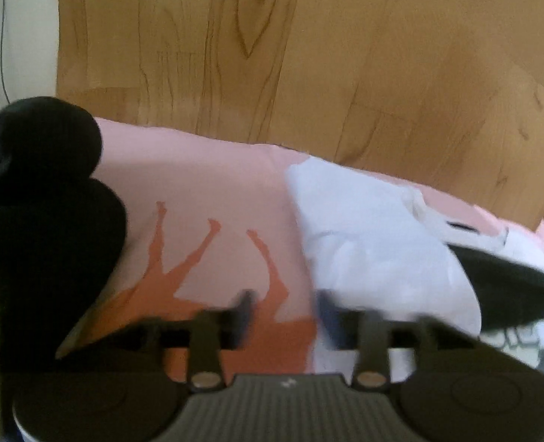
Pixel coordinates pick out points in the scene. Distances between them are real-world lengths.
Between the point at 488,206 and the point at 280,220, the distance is 34.8 centimeters.
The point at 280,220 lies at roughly 22.9 centimeters from the camera.
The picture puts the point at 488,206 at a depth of 33.9 centimeters.
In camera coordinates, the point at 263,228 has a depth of 22.1 centimeters.
